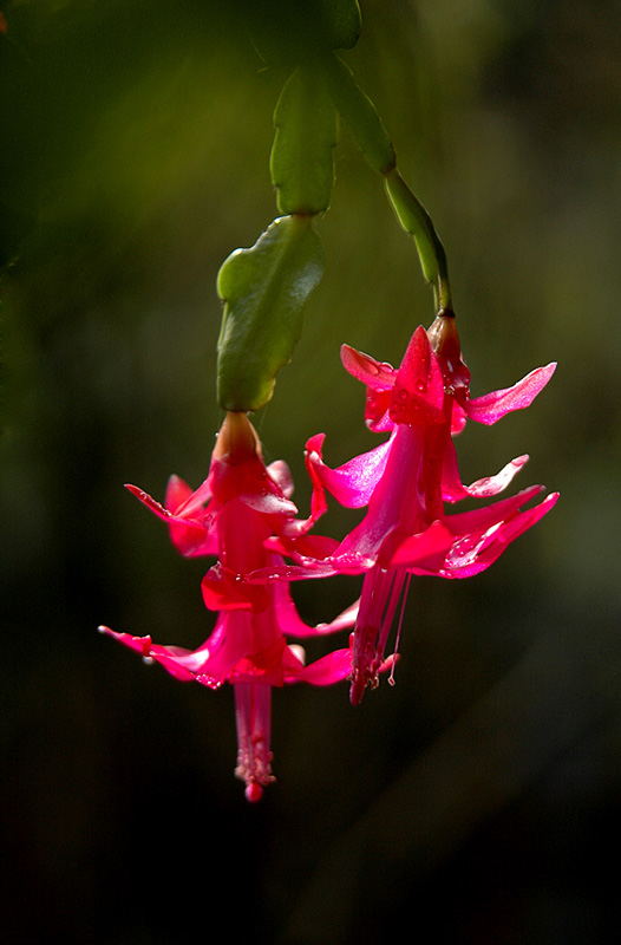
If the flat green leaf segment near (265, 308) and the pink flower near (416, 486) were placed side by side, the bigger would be the pink flower.
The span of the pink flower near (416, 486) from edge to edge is 3.8 centimetres.
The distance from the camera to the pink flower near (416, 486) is 18.3 centimetres.
